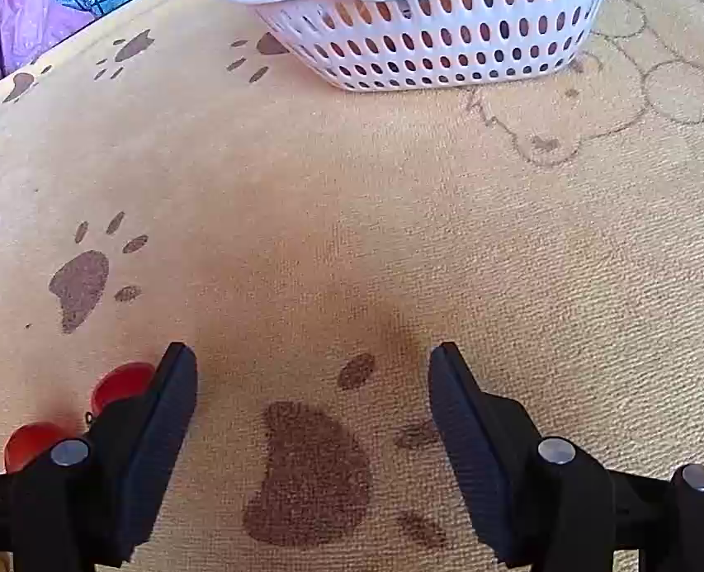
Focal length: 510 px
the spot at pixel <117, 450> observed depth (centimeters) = 8.1
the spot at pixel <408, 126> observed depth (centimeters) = 19.9
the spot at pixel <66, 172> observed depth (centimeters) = 27.9
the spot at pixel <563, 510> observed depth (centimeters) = 6.7
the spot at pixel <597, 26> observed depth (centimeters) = 19.5
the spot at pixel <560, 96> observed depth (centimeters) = 18.1
